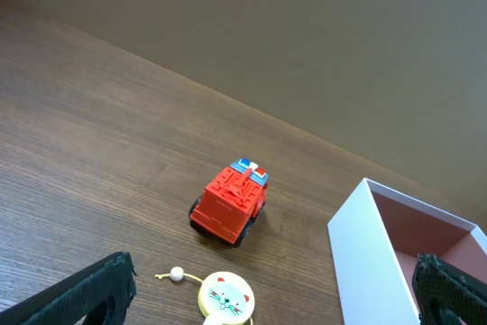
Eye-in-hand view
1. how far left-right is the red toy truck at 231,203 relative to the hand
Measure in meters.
0.039 m to the left
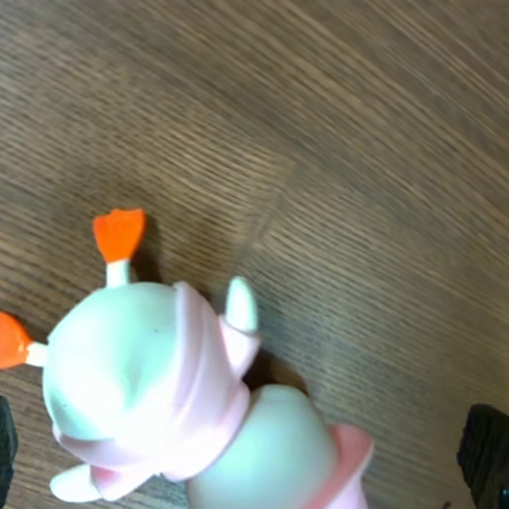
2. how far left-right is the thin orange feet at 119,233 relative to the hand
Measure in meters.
0.038 m to the left
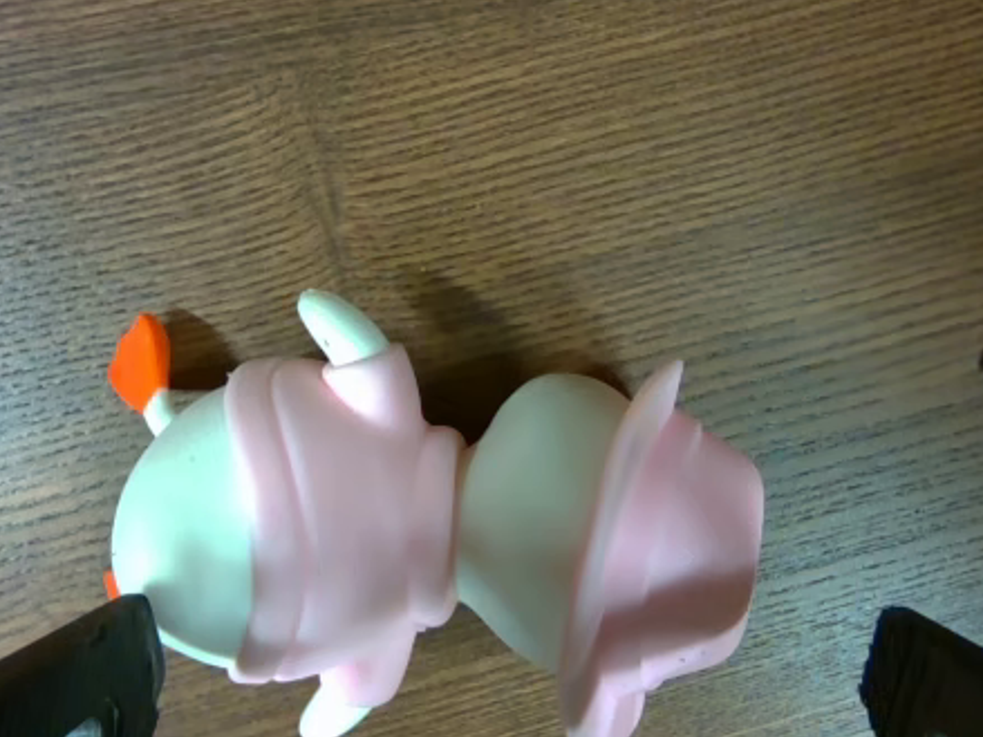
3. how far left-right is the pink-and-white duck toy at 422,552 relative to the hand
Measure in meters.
0.017 m to the left
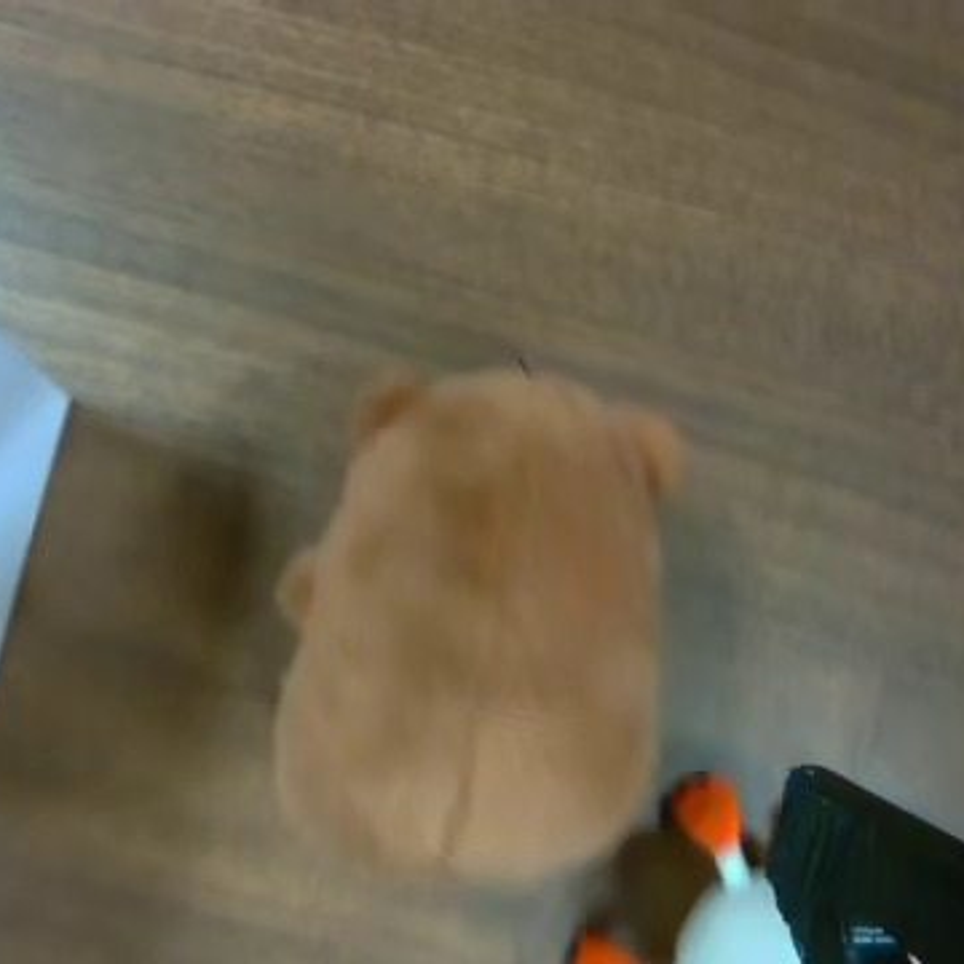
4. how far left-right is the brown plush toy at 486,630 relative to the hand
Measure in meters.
0.020 m to the right
